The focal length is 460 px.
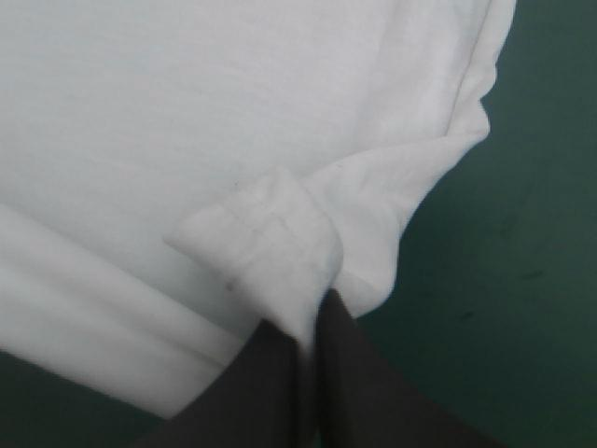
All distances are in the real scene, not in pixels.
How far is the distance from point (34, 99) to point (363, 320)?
0.159 meters

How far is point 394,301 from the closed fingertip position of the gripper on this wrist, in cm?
9.5

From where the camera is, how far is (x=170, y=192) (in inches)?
6.54

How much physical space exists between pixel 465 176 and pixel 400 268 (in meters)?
0.048

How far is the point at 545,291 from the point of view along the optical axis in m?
0.195

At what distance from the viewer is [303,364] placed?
3.90 inches

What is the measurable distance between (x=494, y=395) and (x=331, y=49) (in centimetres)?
16.3

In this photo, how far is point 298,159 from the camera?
17.1cm

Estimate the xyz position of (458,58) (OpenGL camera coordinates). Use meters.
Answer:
(0.059, 0.053, -0.169)

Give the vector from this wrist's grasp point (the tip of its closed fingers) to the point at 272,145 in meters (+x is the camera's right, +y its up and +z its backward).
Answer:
(-0.011, 0.054, -0.050)

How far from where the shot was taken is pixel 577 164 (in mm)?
188

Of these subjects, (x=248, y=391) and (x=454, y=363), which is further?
(x=454, y=363)

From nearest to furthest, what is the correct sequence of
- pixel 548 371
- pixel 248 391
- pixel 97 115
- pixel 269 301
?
1. pixel 248 391
2. pixel 269 301
3. pixel 97 115
4. pixel 548 371

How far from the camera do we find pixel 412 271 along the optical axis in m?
0.203

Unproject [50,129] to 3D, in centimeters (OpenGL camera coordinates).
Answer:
(-8.7, 2.6, -16.5)

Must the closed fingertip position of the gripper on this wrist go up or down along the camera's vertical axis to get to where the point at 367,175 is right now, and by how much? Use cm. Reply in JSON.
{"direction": "up", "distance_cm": 4.1}

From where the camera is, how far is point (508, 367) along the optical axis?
20.2 centimetres

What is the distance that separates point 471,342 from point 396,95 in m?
0.113

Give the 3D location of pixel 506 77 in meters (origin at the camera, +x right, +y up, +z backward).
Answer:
(0.085, 0.051, -0.188)

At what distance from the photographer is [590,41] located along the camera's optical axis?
0.597 feet

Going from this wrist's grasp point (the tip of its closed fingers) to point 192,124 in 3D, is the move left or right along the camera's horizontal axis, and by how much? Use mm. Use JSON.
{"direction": "left", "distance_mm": 40}

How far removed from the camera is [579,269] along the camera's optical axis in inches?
7.55

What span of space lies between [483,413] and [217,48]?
0.192 metres

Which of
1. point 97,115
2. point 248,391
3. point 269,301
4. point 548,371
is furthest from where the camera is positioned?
point 548,371

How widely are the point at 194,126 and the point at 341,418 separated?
12.8cm
